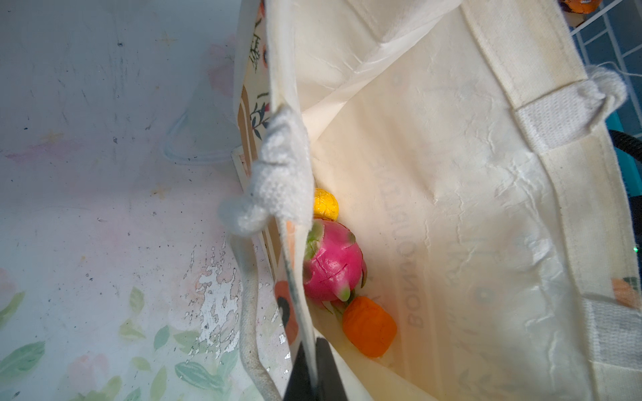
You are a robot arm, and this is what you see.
Estimate the distance that separates the yellow fruit near [325, 204] and point [337, 64]. (Unit: m) Answer in a sentence. Answer: The direct distance between the yellow fruit near [325, 204] and point [337, 64] works out to 0.144 m.
what depth is the orange near [369, 326] at
(Unit: m) Answer in a sentence. Answer: The distance from the camera to the orange near [369, 326] is 0.255 m.
At what distance from the camera does the pink dragon fruit near [333, 268] appear (m)? Answer in a sentence. Answer: Judging by eye, the pink dragon fruit near [333, 268] is 0.235 m from the camera.
Checking: how far is point [337, 64] from my camera right now (m)? Answer in a sentence. Answer: The camera sees point [337, 64] at a depth of 0.165 m.
the depth at the yellow fruit near [325, 204] (m)? Answer in a sentence. Answer: Along the camera's viewing axis, the yellow fruit near [325, 204] is 0.275 m out.
Report the point-to-point distance between the pink dragon fruit near [333, 268] and the orange near [369, 326]. (Unit: m) Answer in a sentence. Answer: The pink dragon fruit near [333, 268] and the orange near [369, 326] sit about 0.081 m from each other.
Determine the distance from point [213, 112] to point [328, 299]. (Unit: m) Answer in a sentence. Answer: The segment joining point [213, 112] and point [328, 299] has a length of 0.299 m.
